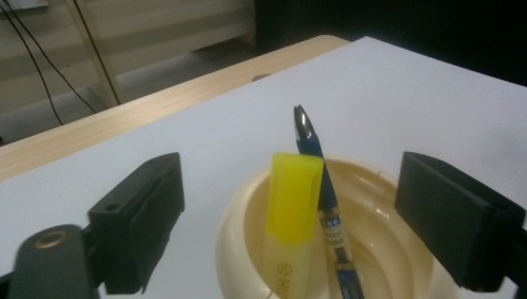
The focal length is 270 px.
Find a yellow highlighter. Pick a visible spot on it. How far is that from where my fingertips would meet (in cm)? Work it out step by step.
Where the fingertips would meet: at (286, 167), depth ~ 11.4 cm
Yellow highlighter: at (297, 168), depth ~ 12.1 cm
Ahead = object depth - fingertip depth = 12.1 - 11.4 = 0.7 cm
Right of the fingertips ~ 0.5 cm
Down from the fingertips ~ 0.1 cm
Straight-line distance = sqrt(ahead**2 + right**2 + down**2) = sqrt(0.7**2 + 0.5**2 + 0.1**2) = 0.9 cm
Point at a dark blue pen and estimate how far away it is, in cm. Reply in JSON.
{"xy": [308, 142], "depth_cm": 13.2}
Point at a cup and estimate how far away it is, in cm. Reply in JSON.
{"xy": [402, 272], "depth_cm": 14.3}
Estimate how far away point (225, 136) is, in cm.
31.1
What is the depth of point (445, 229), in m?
0.08
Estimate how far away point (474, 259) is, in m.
0.07
